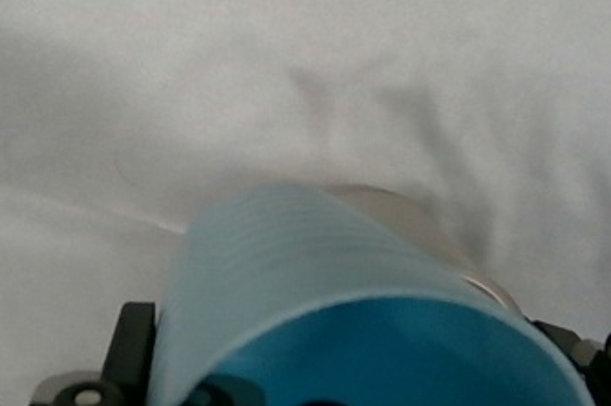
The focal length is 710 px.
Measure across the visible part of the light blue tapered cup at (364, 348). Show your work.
Physical size ≈ 8.4 cm
Opposite edges: (161, 320), (579, 378)
Apparent size = √((579 - 161)² + (378 - 320)²) = 422 px
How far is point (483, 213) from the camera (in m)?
0.352
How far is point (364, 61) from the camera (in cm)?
33.1
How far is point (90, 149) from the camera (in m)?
0.337
